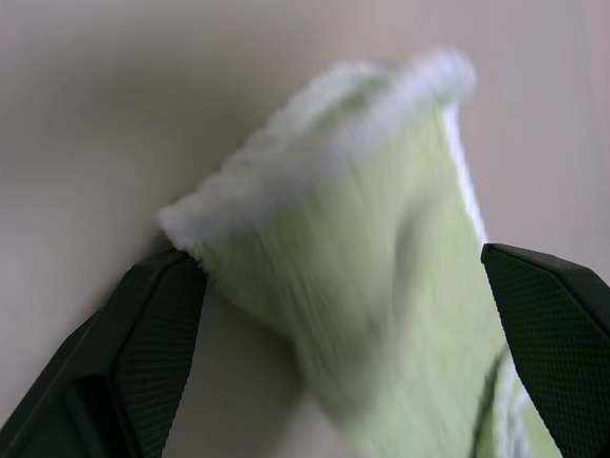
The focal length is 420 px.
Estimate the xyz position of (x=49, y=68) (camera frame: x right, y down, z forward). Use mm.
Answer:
(-45, -28, 71)

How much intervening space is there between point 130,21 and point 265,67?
0.03 meters

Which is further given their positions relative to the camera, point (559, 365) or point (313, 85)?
point (313, 85)

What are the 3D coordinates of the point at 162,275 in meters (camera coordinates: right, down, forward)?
(-0.025, 0.008, 0.073)

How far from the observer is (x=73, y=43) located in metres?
0.07

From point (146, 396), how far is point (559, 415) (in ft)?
0.24

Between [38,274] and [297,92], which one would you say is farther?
[297,92]

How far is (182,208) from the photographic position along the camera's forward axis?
85 mm

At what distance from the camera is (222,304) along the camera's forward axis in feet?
0.29

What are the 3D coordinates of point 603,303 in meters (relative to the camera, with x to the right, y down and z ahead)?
(0.049, 0.012, 0.068)

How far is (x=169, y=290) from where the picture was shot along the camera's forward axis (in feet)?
0.25

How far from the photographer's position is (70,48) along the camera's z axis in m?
0.07

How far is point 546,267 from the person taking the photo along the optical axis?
0.260 ft

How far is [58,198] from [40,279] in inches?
0.60

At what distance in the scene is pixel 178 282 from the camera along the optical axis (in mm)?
78

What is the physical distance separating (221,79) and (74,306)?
5.6 cm

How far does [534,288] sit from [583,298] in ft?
0.04

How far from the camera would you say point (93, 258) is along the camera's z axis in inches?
3.16

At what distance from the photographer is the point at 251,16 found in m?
0.10

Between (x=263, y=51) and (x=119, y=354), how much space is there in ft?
0.24

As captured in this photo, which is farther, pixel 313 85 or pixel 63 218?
pixel 313 85
